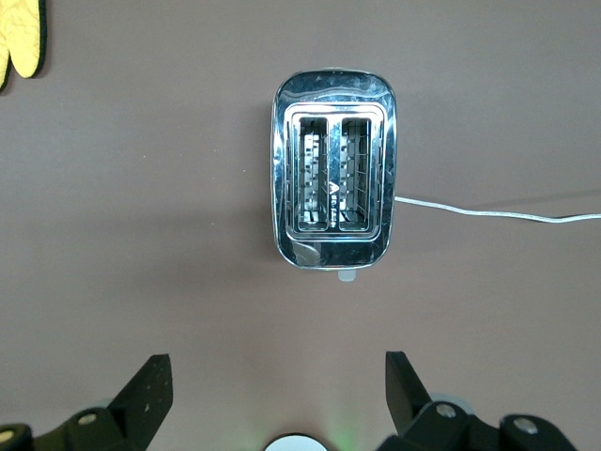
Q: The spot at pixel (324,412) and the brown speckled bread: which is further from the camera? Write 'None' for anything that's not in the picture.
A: None
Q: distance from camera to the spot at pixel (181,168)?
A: 62.6 centimeters
